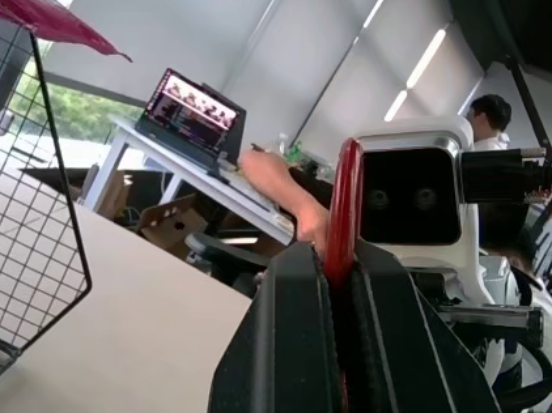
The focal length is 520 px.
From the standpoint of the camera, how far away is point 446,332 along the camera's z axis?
71mm

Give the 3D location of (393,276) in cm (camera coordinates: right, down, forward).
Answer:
(1.7, 1.0, 7.7)

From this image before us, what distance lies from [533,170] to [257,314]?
133 mm

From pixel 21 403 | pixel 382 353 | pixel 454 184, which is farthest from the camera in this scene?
pixel 21 403

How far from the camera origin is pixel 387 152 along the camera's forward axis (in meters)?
0.180

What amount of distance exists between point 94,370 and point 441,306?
0.946 ft

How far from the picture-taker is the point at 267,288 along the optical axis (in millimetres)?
74

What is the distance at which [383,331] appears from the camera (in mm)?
68

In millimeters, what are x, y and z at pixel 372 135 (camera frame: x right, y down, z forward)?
(35, -26, 189)

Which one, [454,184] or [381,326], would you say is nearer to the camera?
[381,326]

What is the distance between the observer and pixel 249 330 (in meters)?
0.070

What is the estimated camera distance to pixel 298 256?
0.271 feet

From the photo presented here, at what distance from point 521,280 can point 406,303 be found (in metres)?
0.249

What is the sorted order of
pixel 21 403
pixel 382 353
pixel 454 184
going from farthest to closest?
pixel 21 403 → pixel 454 184 → pixel 382 353

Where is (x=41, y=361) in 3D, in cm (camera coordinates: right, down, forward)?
(-16.2, 10.7, 35.6)

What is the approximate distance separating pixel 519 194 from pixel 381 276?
0.381ft

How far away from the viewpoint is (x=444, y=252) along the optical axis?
0.190 m

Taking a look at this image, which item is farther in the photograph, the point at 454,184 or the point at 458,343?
the point at 454,184

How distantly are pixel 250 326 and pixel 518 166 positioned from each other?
133 millimetres

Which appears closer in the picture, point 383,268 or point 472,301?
point 383,268

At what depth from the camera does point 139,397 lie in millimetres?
376

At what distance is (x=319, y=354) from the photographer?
64mm

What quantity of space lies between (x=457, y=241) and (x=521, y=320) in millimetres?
35
